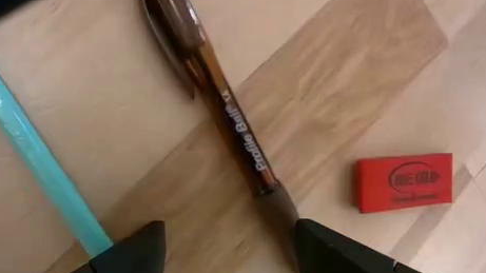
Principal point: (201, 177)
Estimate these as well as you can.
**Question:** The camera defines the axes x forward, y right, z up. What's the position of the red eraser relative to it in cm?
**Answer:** [12.7, 7.7, -0.2]

